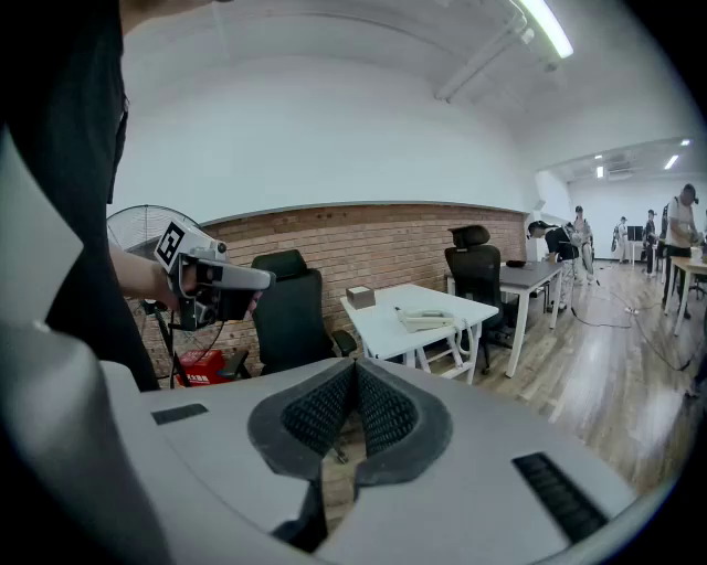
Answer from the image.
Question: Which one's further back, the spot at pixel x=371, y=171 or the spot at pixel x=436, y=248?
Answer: the spot at pixel x=436, y=248

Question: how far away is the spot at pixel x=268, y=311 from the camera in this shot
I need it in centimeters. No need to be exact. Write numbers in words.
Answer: one hundred one centimetres

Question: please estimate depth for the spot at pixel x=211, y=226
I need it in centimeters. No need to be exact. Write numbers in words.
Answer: one hundred centimetres

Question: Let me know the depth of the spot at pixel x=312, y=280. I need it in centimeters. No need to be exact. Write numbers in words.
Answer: one hundred ten centimetres

